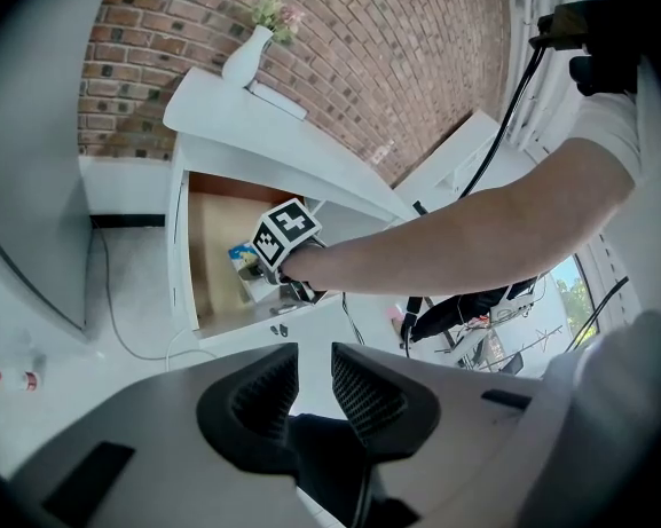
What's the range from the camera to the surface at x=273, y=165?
24.7 cm.
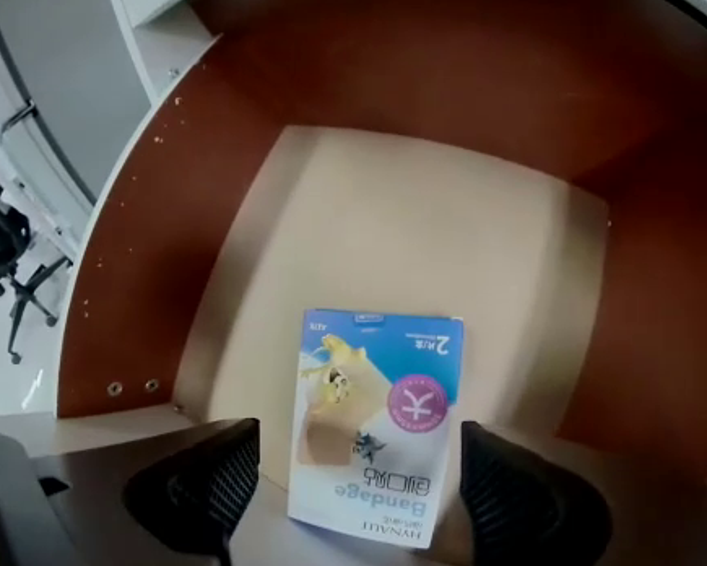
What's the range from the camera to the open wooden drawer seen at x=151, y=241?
14.2 cm.
